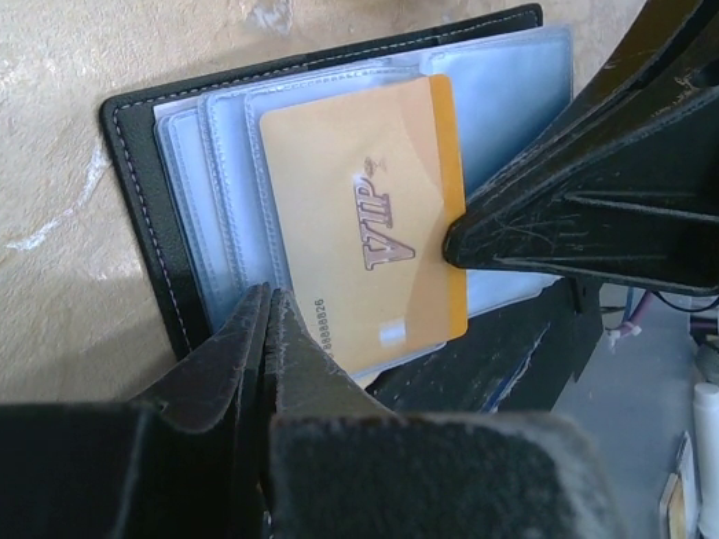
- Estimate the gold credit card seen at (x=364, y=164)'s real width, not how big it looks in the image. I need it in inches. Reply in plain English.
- The true width of the gold credit card seen at (x=364, y=164) is 2.1 inches.
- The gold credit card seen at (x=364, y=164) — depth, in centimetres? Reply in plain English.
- The z-distance from the camera to the gold credit card seen at (x=364, y=164) is 14.7 centimetres.
